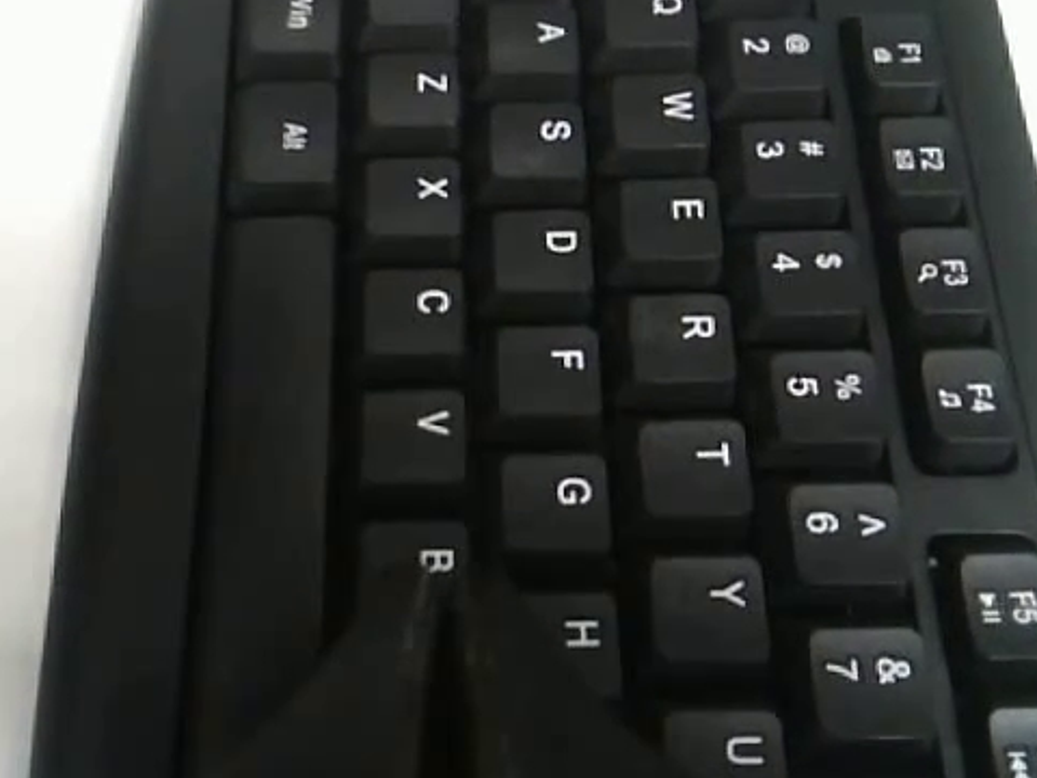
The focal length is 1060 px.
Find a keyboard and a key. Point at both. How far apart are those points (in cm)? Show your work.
Keyboard: pixel (599, 262), depth ~ 15.8 cm
Key: pixel (288, 35), depth ~ 17.1 cm
Offset in the image plane ~ 6.1 cm
Depth offset = 17.1 - 15.8 = 1.3 cm
Total distance = sqrt(offset in the image plane**2 + depth offset**2) = sqrt(6.1**2 + 1.3**2) = 6.2 cm
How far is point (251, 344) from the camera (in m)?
0.15
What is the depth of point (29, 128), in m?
0.19
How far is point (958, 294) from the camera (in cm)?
15.2
